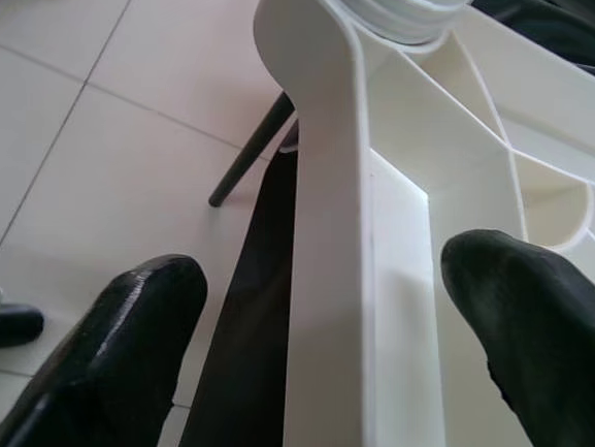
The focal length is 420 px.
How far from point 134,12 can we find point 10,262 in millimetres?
621

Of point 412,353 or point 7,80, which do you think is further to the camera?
point 7,80

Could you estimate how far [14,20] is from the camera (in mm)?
831

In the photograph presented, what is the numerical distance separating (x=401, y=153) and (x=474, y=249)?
74 mm

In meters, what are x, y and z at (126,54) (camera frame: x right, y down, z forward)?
(-0.376, -0.371, 0.904)

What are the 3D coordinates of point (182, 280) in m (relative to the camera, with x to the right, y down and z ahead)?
(-0.025, 0.012, 0.089)

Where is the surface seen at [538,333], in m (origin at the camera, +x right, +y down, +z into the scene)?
(0.039, 0.018, 0.068)

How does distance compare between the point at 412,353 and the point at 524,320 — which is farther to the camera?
the point at 412,353

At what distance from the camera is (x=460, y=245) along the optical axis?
9.7cm

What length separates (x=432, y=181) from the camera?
0.534ft

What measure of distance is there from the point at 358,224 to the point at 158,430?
0.199 feet

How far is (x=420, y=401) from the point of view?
0.12 m

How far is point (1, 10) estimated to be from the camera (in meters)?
0.83

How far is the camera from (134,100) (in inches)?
34.52

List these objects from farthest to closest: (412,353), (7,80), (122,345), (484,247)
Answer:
(7,80)
(412,353)
(484,247)
(122,345)

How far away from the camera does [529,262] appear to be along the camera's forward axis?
0.249ft

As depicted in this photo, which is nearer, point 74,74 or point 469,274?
point 469,274

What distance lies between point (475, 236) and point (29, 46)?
1000 mm

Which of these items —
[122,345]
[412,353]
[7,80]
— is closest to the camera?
[122,345]

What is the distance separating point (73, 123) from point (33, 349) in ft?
1.41

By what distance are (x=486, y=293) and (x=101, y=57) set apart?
985 mm

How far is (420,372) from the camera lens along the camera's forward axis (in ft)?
0.42

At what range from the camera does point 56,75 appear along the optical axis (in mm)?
828
